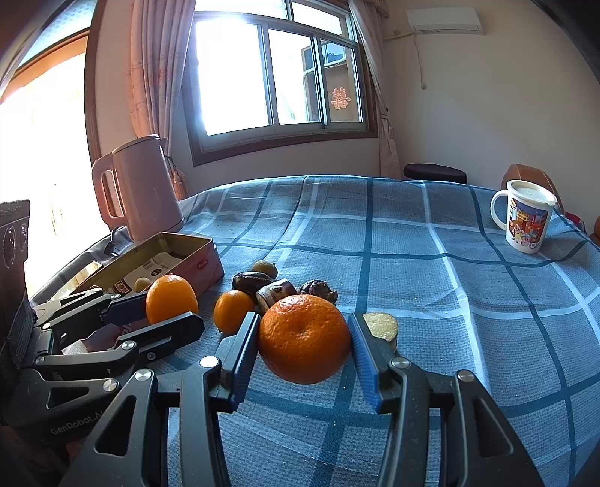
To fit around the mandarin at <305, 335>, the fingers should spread 4 centimetres.
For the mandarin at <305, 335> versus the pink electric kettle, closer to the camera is the mandarin.
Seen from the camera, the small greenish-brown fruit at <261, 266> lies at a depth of 25 centimetres.
